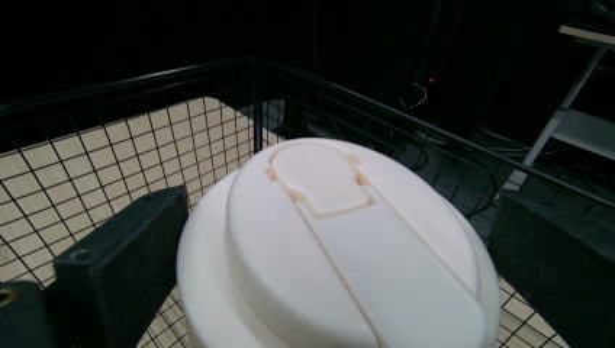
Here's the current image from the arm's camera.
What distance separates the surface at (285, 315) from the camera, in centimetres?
6.1
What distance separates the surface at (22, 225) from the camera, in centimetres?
29.5
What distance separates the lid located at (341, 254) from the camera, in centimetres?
7.0
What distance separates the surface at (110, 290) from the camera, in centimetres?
5.8
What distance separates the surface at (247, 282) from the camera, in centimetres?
6.7
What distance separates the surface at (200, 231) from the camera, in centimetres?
7.1
